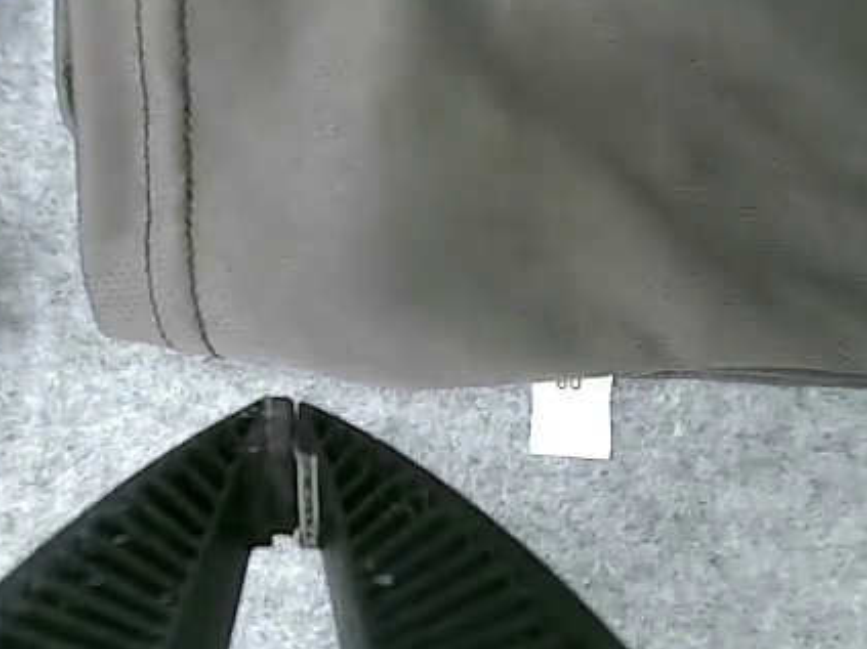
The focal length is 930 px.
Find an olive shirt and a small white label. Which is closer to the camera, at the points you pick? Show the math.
Olive shirt: pixel (552, 66), depth: about 16.1 cm
Small white label: pixel (572, 416), depth: about 18.2 cm
Compare the depths: 16.1 < 18.2
Closer to the camera: olive shirt
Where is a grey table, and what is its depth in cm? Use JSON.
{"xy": [841, 602], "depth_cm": 19.5}
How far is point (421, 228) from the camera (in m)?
0.165
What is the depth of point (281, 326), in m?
0.169
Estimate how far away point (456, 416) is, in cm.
18.3
